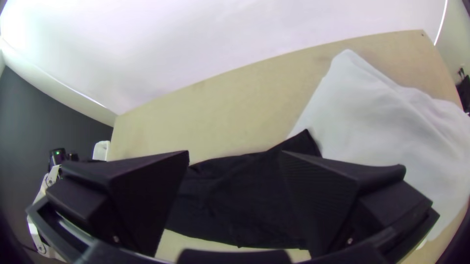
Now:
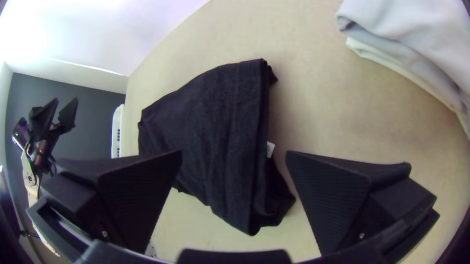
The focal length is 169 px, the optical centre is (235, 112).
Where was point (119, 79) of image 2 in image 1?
[109, 114]
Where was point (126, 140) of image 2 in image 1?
hidden
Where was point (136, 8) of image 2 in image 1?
[138, 63]
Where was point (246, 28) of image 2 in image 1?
[231, 123]
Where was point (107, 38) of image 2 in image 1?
[106, 79]
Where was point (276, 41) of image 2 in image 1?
[251, 141]
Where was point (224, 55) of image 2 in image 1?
[213, 140]
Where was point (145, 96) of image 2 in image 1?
[139, 147]
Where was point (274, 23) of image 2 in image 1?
[251, 126]
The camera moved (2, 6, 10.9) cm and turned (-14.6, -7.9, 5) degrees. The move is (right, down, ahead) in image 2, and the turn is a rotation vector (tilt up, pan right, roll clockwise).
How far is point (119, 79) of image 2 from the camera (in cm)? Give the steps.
Match in image 1: (109, 114)
Lens distortion: too large to triangulate
Estimated depth ≈ 104.9 cm
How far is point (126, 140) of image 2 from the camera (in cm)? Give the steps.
Match in image 1: hidden, so can't triangulate
Estimated depth ≈ 57.2 cm
